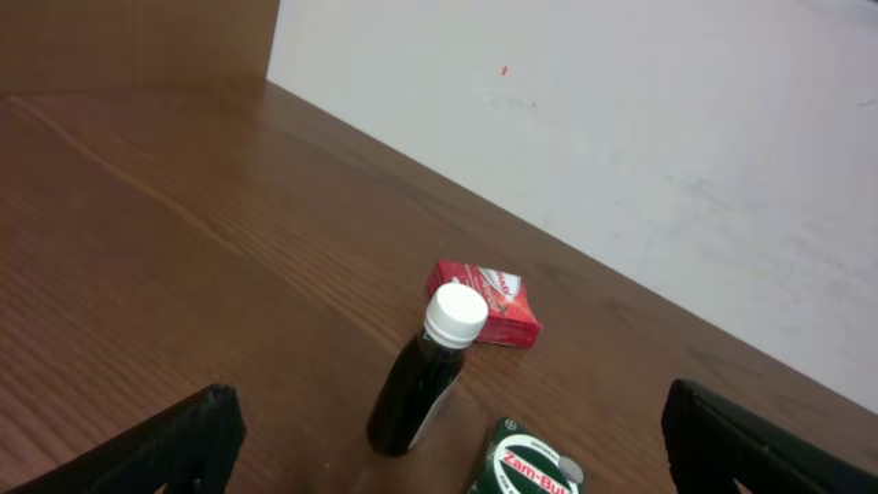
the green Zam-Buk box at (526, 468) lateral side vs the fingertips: right
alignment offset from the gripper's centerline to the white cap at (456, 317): right by 7 mm, down by 53 mm
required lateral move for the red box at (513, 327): right
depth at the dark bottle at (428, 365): 229 mm
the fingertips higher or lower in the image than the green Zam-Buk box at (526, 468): higher
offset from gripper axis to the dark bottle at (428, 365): left by 6 mm, down by 83 mm
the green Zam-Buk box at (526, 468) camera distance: 263 mm
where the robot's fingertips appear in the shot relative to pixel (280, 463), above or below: above
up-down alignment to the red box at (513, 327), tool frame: down by 153 mm
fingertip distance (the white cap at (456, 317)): 122 mm
